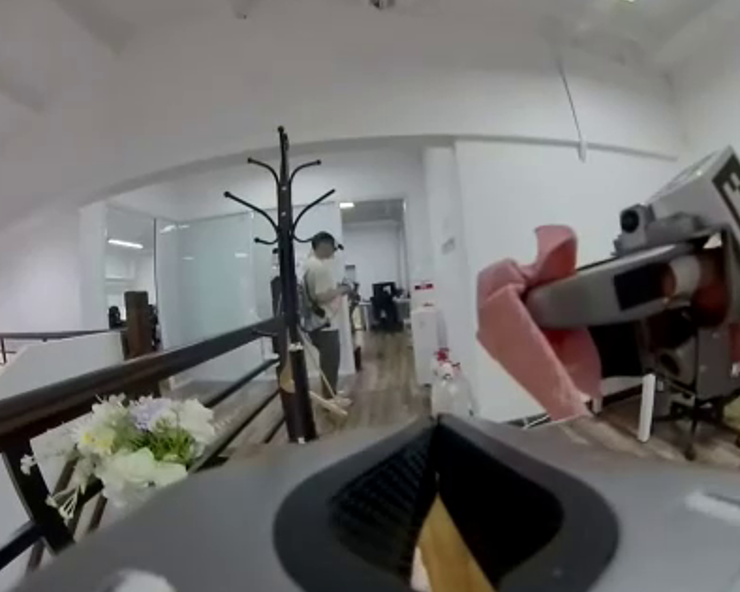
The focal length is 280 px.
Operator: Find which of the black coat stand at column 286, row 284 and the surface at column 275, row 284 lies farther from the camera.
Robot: The surface at column 275, row 284.
